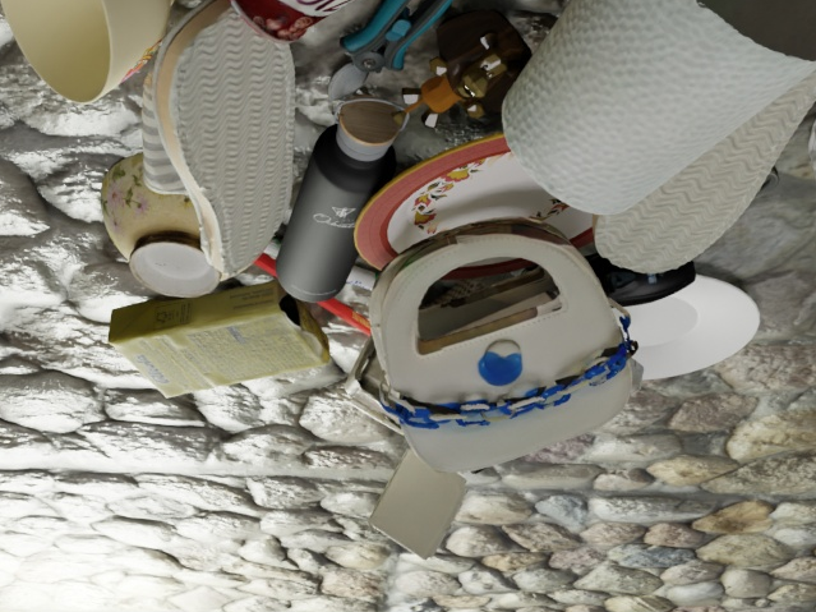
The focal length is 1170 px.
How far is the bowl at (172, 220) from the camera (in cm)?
91.9
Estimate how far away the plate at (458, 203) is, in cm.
87.2
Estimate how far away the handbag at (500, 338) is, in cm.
89.5
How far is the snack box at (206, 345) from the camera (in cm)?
109.1
